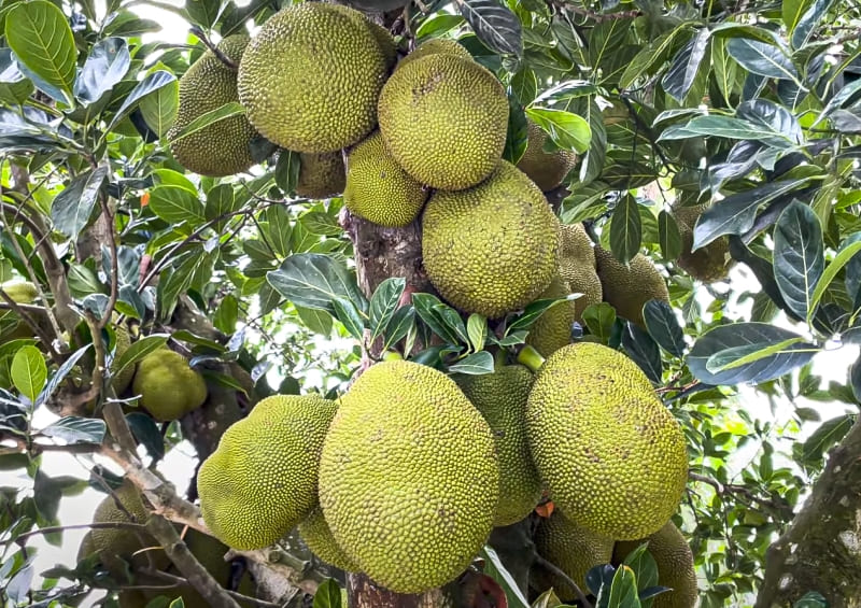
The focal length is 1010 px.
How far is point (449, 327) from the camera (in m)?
1.636
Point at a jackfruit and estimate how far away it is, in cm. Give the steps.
Pixel: (408, 477)
Edges: (399, 361), (419, 591)
Size in pixels = sqrt((419 - 399)^2 + (591 - 361)^2) = 231 px
Actual size: about 32.1 cm
Depth = focal length * actual size / size in pixels = 1010 * 32.1 / 231 = 140.4 cm
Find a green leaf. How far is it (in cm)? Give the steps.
Pixel: (798, 256)
Edges: (796, 200), (799, 315)
Size in pixels = sqrt((799 - 796)^2 + (315 - 200)^2) = 115 px
Actual size: about 15.4 cm
Depth = focal length * actual size / size in pixels = 1010 * 15.4 / 115 = 135.3 cm
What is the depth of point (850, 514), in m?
1.682
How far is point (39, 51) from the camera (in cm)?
146.8
